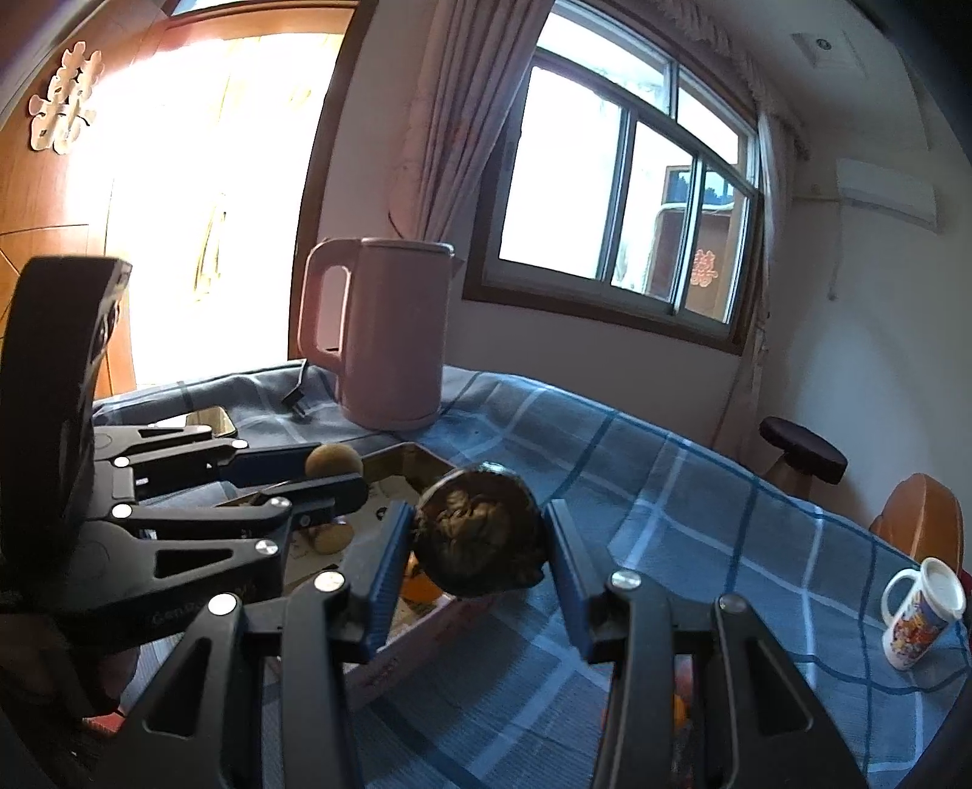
from the camera's view, the brown fruit at (333,462) is, relative to the dark wrinkled fruit at (480,539), on the left.
the depth move for the dark wrinkled fruit at (480,539) to reach the brown fruit at (333,462), relative to the camera, is farther
